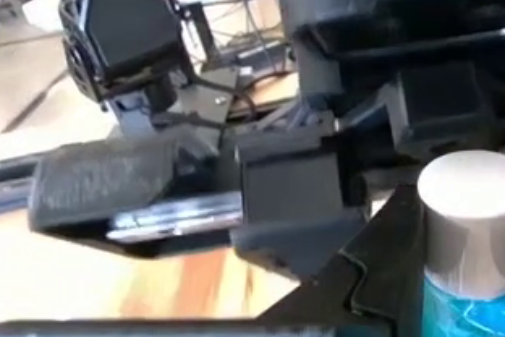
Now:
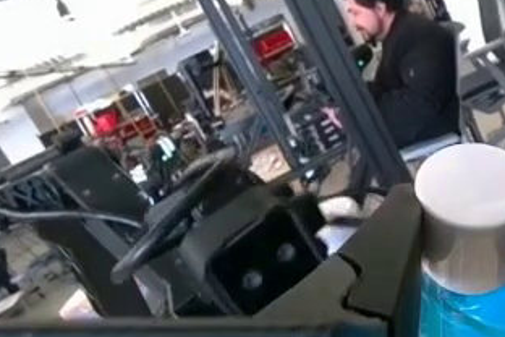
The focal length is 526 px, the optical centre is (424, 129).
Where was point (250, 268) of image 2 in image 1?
moved
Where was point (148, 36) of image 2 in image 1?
out of view
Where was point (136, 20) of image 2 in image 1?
out of view
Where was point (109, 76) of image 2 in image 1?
out of view
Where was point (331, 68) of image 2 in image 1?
out of view
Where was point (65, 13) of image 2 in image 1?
out of view
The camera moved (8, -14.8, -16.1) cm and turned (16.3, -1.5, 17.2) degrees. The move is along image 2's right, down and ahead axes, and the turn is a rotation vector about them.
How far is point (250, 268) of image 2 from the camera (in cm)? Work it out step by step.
In image 1: it moved, so can't triangulate
Estimated depth ≈ 23.5 cm
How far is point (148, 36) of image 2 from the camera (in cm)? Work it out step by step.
In image 1: out of view, so can't triangulate
Estimated depth ≈ 508.8 cm
